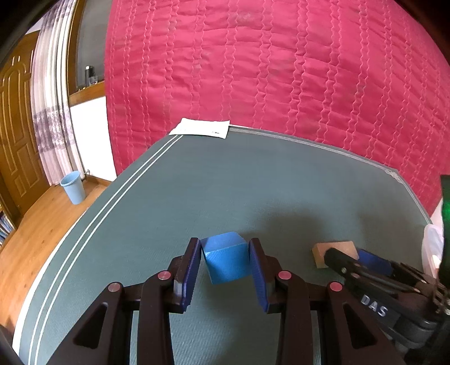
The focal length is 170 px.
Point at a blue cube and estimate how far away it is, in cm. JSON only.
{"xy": [225, 251], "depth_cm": 10.6}
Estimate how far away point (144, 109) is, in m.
0.521
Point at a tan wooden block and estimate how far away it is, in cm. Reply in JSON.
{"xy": [347, 247], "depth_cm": 16.4}
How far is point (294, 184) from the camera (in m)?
0.277
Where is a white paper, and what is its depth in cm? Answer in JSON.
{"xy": [188, 126], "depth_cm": 44.0}
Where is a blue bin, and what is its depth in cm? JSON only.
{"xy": [77, 194], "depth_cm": 113.1}
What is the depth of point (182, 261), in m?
0.084
